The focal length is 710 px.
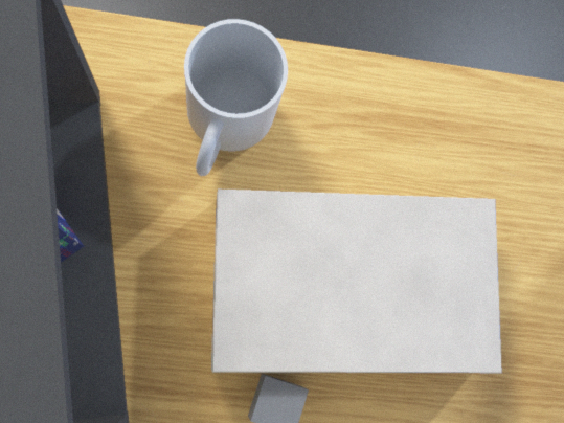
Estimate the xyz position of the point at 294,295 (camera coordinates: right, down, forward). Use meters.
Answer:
(0.010, 0.064, 0.534)

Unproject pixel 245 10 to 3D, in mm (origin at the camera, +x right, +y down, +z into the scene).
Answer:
(-71, -387, 1368)

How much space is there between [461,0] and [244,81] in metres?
0.958

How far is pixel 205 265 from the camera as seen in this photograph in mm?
584

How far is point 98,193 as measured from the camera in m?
0.570

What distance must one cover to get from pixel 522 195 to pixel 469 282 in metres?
0.122

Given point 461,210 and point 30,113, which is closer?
point 30,113

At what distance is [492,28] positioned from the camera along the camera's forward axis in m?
1.421

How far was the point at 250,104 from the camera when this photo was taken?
60.7cm

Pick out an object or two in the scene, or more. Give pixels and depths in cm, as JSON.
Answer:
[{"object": "cube", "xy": [277, 404], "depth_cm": 53.8}, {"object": "mug", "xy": [232, 84], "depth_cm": 60.8}, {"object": "box", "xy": [355, 284], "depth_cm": 54.1}]

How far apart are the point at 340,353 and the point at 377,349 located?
0.093ft

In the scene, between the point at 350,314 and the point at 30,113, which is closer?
the point at 30,113

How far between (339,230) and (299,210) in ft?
0.113

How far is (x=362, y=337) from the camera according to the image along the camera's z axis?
535 mm

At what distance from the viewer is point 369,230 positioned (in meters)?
0.549

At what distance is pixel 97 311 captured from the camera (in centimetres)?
55.5

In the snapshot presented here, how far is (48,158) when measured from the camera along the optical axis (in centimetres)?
34.2
